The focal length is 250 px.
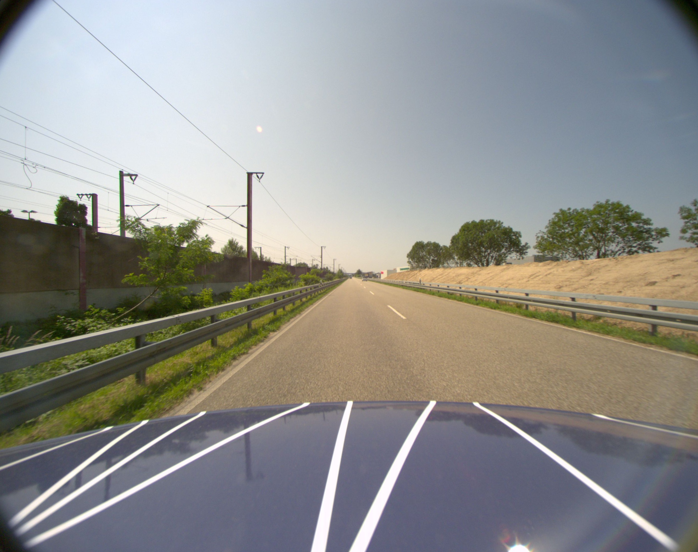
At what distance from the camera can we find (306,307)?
41.6ft

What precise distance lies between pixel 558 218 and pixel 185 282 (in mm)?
37274

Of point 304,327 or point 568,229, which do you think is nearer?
point 304,327

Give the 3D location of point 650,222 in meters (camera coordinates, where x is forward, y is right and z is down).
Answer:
(25.88, 31.72, -5.88)

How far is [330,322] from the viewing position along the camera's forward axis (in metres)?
9.00

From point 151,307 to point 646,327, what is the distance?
16134mm

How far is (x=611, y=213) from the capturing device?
25.0 m

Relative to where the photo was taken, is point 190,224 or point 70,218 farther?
point 70,218

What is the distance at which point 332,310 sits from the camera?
1215cm

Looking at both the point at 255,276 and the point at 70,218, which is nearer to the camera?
the point at 255,276

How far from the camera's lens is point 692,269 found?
8210 mm

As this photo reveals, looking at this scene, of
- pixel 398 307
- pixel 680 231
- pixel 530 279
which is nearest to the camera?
pixel 398 307

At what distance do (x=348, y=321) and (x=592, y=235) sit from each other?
1470 inches

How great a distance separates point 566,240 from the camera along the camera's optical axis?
2751 centimetres

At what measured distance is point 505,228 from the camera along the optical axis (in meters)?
37.9

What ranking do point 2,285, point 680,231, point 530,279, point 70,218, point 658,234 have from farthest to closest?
point 70,218, point 658,234, point 680,231, point 530,279, point 2,285

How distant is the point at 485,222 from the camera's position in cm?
4029

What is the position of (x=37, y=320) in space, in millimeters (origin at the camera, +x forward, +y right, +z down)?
(7709, -9826, 1302)

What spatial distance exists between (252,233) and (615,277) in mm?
25278

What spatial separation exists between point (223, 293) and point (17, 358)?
13095 millimetres

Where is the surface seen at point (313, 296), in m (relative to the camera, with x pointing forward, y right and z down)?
(19.20, -2.88, 1.42)

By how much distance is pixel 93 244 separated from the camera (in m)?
9.34

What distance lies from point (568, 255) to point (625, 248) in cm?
423
